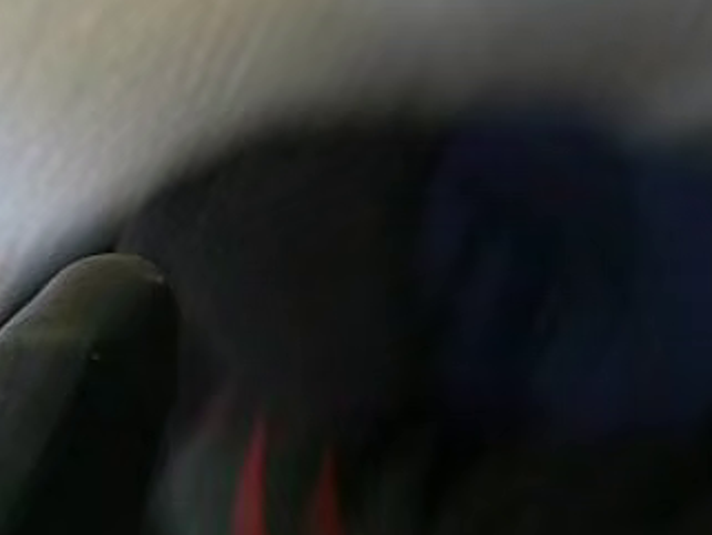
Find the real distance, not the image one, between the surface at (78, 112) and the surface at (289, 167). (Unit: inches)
approximately 1.7 in
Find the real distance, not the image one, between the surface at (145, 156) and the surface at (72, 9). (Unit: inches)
approximately 1.8 in
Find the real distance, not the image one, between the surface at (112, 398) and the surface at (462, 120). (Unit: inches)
approximately 4.9 in
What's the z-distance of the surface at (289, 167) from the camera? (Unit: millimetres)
approximately 191 mm
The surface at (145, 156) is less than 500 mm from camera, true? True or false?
true
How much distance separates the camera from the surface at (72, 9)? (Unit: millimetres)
approximately 157 mm
